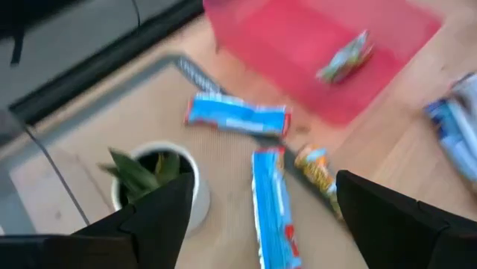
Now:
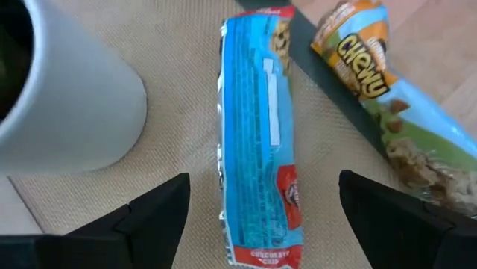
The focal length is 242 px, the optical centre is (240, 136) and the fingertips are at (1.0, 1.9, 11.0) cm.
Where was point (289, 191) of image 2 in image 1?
[291, 238]
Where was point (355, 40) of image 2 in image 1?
[313, 164]
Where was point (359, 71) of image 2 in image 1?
[317, 177]
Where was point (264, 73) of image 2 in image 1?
[274, 180]
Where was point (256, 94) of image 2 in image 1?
[271, 190]
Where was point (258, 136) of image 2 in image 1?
[274, 211]
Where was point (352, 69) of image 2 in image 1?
[314, 176]
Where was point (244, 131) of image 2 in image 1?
[267, 209]
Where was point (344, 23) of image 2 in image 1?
[308, 156]
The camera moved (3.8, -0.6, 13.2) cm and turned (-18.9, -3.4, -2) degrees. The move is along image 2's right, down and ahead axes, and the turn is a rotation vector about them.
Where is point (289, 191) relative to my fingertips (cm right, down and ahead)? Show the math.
Match in image 1: (291, 238)
Lens distortion: small
With the camera's turn undone = (291, 238) rotated by (18.9, 3.4, 2) degrees = (300, 155)
Disparity in y = 155 - 191 = -36 px
Pixels from centre = 155 - 136 = 19 px
Depth = (focal length * move down - pixels from centre * move ahead) / disparity = (242 * (-0.6) - 19 * 13.2) / (-36) = (-145.2 - 250.8) / (-36) = -396 / (-36) = 11.0 cm
Right of the camera = (x - centre x) * depth / focal length = (289 - 240) * 11.0 / 242 = 2.2 cm
Down from the camera = (y - centre y) * depth / focal length = (191 - 136) * 11.0 / 242 = 2.5 cm
Offset = (right, down, depth) - fingertips = (2.2, 2.5, 11.0) - (1.0, 1.9, 11.0) = (1.2, 0.6, 0.0) cm
Would closing now pinch that exact spot? yes
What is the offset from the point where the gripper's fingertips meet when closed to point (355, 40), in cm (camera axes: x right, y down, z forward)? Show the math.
Match in image 1: (313, 164)
Lens distortion: small
With the camera's turn undone = (313, 164) rotated by (18.9, 3.4, 2) degrees = (331, 86)
Disparity in y = 86 - 40 = 46 px
Pixels from centre = 86 - 136 = -50 px
Depth = (focal length * move down - pixels from centre * move ahead) / disparity = (242 * (-0.6) - (-50) * 13.2) / 46 = (-145.2 - (-660)) / 46 = 514.8 / 46 = 11.2 cm
Right of the camera = (x - centre x) * depth / focal length = (355 - 240) * 11.2 / 242 = 5.3 cm
Down from the camera = (y - centre y) * depth / focal length = (40 - 136) * 11.2 / 242 = -4.4 cm
Offset = (right, down, depth) - fingertips = (5.3, -4.4, 11.2) - (1.0, 1.9, 11.0) = (4.3, -6.3, 0.2) cm
Would closing now pinch that exact spot? no
